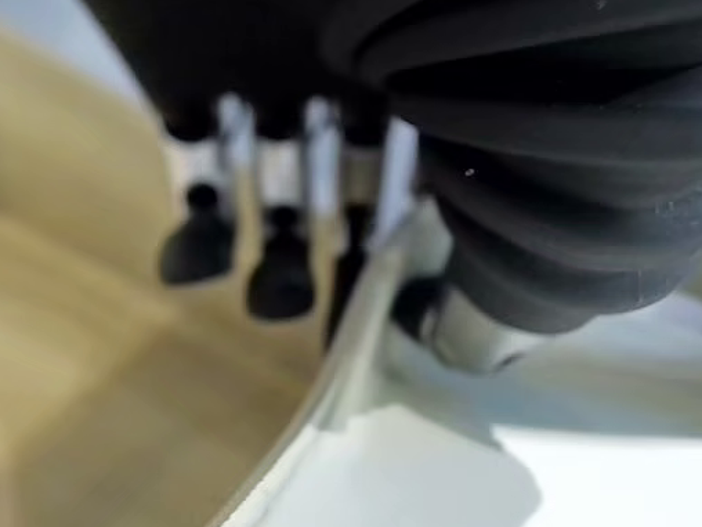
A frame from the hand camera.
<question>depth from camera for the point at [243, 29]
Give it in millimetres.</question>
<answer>~79 millimetres.</answer>
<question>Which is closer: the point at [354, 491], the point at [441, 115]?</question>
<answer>The point at [441, 115].</answer>
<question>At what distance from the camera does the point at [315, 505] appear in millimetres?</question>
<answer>~106 millimetres.</answer>
